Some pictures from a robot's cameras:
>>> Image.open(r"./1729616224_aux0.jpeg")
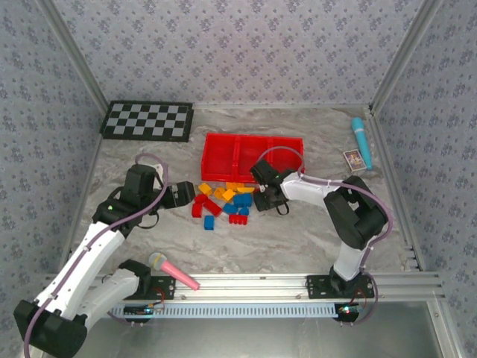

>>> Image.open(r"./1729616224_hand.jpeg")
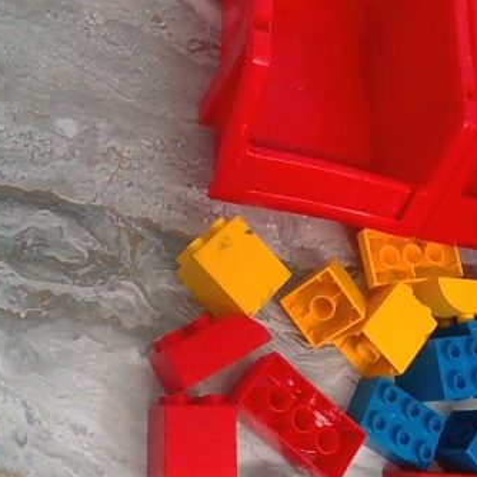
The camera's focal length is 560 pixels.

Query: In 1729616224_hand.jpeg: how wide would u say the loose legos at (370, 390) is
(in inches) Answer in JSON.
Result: {"value_in": 1.3}
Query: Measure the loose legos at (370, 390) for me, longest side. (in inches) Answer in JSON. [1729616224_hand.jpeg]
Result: {"value_in": 2.1}
